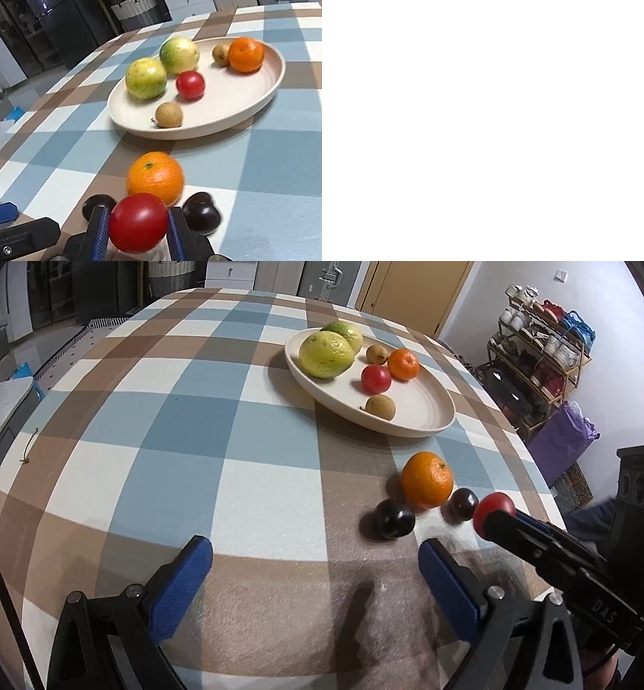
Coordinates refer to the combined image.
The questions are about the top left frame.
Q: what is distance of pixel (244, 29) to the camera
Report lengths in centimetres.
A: I'd estimate 40 cm.
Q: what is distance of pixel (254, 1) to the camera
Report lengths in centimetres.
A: I'd estimate 143 cm.
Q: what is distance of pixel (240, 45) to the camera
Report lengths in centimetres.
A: I'd estimate 26 cm.
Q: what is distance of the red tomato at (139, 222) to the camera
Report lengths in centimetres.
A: I'd estimate 11 cm.
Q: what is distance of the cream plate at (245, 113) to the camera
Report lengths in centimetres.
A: I'd estimate 19 cm.
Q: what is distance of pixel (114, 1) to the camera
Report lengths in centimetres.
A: I'd estimate 201 cm.
